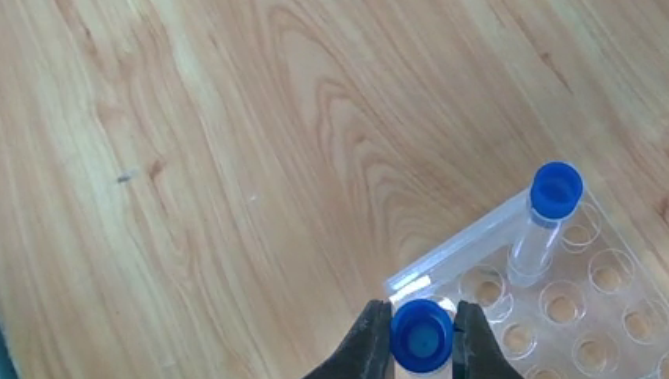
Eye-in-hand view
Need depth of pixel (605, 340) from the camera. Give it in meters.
About 0.227 meters

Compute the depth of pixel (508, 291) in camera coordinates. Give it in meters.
About 0.242 meters

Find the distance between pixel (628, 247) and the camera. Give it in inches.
About 9.2 inches

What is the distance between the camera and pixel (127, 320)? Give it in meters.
About 0.288 meters

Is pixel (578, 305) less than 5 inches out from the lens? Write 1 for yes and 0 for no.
0

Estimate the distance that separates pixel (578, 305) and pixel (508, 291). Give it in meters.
About 0.026 meters

